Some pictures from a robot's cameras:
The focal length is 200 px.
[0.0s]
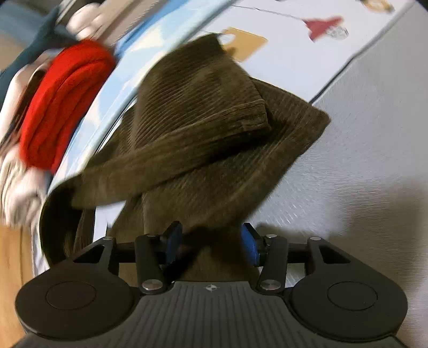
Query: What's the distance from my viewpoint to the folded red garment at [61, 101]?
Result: The camera is 0.51m from the folded red garment at [61, 101].
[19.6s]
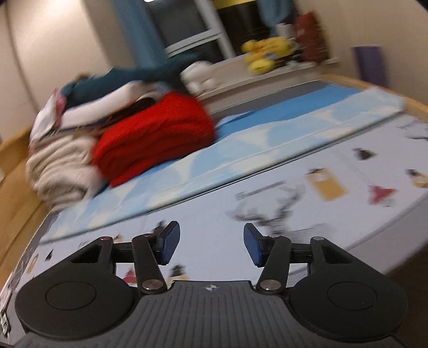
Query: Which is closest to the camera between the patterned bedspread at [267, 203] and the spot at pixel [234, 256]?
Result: The spot at pixel [234, 256] is closer to the camera.
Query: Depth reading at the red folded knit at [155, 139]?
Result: Maybe 0.76m.
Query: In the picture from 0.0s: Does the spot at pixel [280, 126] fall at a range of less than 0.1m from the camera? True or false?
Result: false
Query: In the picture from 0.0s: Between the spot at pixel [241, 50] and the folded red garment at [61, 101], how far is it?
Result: Just about 0.62m.
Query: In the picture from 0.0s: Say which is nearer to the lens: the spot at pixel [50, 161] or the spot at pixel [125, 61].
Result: It looks like the spot at pixel [125, 61] is nearer.
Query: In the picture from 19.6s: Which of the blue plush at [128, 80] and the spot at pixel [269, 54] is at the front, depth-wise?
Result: the blue plush at [128, 80]
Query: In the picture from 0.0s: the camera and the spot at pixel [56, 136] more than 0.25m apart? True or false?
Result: true
